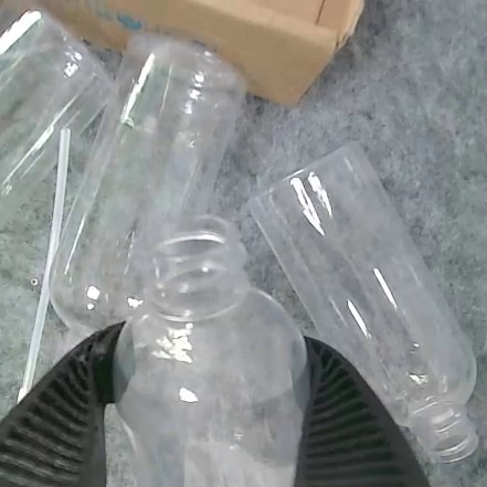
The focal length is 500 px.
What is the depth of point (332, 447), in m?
0.091
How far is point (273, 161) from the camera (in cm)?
19.1
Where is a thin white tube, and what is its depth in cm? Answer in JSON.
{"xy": [64, 144], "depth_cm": 18.9}
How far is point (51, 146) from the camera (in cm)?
18.9
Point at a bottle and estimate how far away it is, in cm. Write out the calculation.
Pixel: (211, 376)
Endpoints: (114, 373), (307, 373)
Size in the image = 307 - 114 = 193 px
Real size: about 4.8 cm
Depth = focal length * real size / size in the image = 500 * 4.8 / 193 = 12.4 cm
